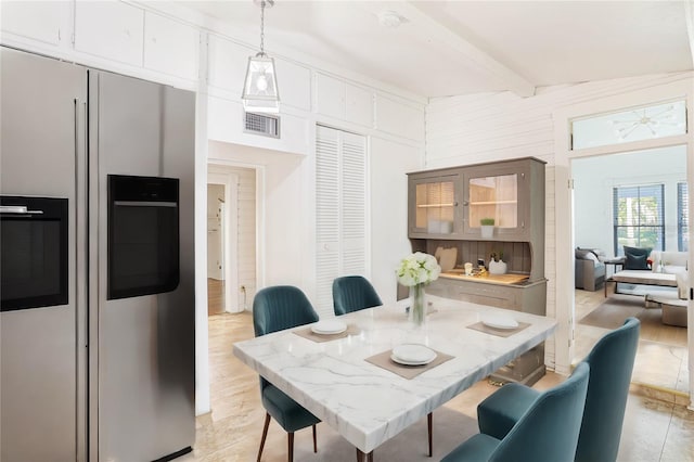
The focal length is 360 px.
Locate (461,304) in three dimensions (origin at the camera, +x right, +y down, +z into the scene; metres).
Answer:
(0.83, 0.53, 2.66)

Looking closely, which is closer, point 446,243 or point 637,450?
point 637,450

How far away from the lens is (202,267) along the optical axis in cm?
264

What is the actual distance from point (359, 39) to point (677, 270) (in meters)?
5.96

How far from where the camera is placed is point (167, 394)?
2.09m

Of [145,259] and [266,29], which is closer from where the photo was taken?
[145,259]

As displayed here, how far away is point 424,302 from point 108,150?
1894mm

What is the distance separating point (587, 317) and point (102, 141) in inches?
241

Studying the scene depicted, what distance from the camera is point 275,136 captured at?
3.06 meters

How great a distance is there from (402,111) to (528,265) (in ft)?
6.94

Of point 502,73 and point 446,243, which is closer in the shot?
point 502,73

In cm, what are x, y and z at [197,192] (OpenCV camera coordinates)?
(-108, -28, 264)

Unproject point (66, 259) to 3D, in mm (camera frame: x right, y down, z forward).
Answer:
(-1356, 139, 1762)

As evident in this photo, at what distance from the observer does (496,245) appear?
3.81 m

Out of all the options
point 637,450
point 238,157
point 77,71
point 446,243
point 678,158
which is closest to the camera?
point 77,71

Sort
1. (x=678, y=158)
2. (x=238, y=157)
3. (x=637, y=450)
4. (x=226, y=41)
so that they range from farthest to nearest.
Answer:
(x=678, y=158)
(x=238, y=157)
(x=226, y=41)
(x=637, y=450)

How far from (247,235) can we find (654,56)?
16.2 feet

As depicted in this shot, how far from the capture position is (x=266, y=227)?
3.87 meters

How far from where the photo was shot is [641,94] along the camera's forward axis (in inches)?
116

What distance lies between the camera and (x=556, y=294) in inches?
135

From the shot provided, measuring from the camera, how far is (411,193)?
417 cm

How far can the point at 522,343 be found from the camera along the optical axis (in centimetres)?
179

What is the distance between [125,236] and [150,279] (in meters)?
0.26
